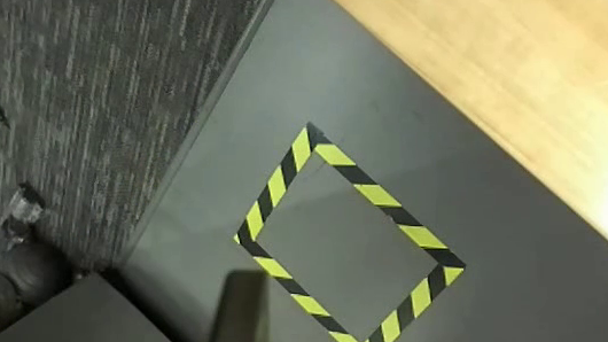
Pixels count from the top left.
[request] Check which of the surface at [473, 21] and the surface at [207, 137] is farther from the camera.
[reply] My answer is the surface at [207, 137].
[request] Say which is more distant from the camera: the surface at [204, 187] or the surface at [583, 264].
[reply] The surface at [204, 187] is deeper.
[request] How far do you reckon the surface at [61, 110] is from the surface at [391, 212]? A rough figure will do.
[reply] Around 1.1 m, point to point.
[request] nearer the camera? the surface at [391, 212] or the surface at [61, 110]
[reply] the surface at [391, 212]
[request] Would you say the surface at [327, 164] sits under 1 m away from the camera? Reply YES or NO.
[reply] NO.
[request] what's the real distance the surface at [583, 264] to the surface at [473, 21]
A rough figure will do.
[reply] 1.3 m or so.
